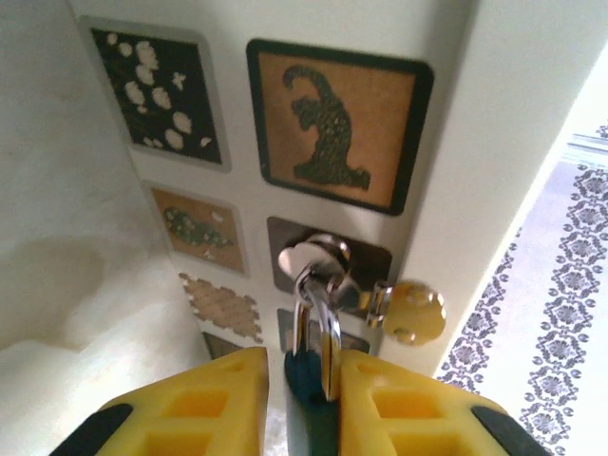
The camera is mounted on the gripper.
To center the gripper on the brass-coloured knob at pixel (415, 312), go left or right?
(A) left
(B) right
Answer:
B
To center the gripper on the box at pixel (456, 114), go left or right?
(A) left
(B) right
Answer:
B
To center the small shiny hasp at pixel (313, 255) on the gripper's axis, what sideways and vertical motion is required?
(A) 0.3 cm right / 3.2 cm up
(B) 0.3 cm right / 3.2 cm down
Answer:
A
Fingertips: closer than 4 cm to the padlock at pixel (313, 404)?
(A) Yes
(B) No
Answer:
A
Calculate the end-effector-frame translation, excluding approach, that aligns the gripper with the thin silvery shackle at pixel (323, 328).
(A) 0.4 cm right / 2.2 cm down
(B) 0.4 cm right / 2.2 cm up
Answer:
B
Determine, in the wrist camera frame, whether the TCP must shift up or down to point straight at the box at pixel (456, 114).
(A) up
(B) down
Answer:
A
Up or down relative to the camera picture to get the arm pointing at the brass-coloured knob at pixel (415, 312)?
(A) up
(B) down
Answer:
A
